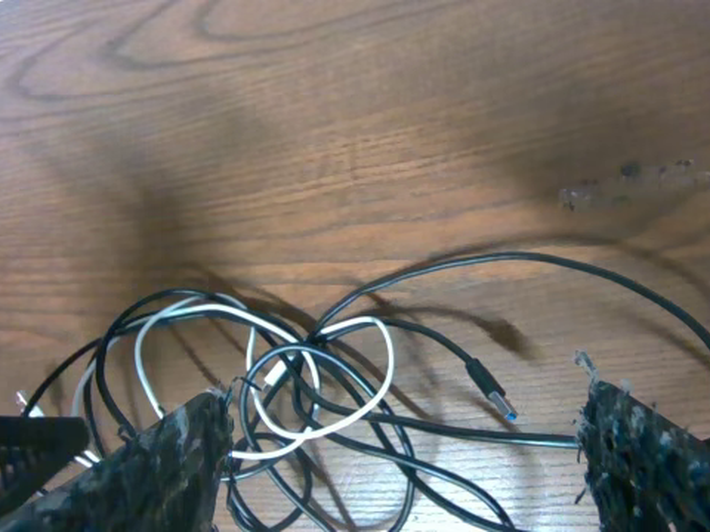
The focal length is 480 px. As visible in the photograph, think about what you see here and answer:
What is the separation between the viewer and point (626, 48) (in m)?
0.276

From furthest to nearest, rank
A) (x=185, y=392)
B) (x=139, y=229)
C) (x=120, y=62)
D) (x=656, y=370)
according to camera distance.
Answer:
1. (x=120, y=62)
2. (x=139, y=229)
3. (x=185, y=392)
4. (x=656, y=370)

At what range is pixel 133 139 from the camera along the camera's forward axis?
0.406 meters

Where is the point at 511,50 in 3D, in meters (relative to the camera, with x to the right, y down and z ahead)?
(0.101, -0.140, 0.302)

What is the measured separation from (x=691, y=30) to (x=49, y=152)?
0.498 meters

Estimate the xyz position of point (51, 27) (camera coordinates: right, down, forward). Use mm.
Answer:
(-284, -224, 469)

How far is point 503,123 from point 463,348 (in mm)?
143

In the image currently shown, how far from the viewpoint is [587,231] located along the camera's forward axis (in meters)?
0.266

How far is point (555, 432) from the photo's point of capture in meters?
0.256

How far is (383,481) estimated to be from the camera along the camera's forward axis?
285 millimetres

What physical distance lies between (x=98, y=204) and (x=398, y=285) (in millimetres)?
266

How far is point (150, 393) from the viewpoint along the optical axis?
353 mm

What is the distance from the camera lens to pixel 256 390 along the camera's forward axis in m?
0.320

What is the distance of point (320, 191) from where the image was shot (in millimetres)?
335

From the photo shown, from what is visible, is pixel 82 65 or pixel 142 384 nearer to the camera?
pixel 142 384

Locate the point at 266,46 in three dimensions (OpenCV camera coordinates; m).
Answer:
(-0.067, -0.169, 0.374)

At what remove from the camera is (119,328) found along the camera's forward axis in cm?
37.0

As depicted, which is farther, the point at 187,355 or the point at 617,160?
the point at 187,355

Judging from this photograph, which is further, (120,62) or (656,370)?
(120,62)

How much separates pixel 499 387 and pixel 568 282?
72mm

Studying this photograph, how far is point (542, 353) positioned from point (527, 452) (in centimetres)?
5.5

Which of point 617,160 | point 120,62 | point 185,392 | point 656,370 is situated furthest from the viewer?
point 120,62

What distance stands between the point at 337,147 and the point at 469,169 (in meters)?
0.094
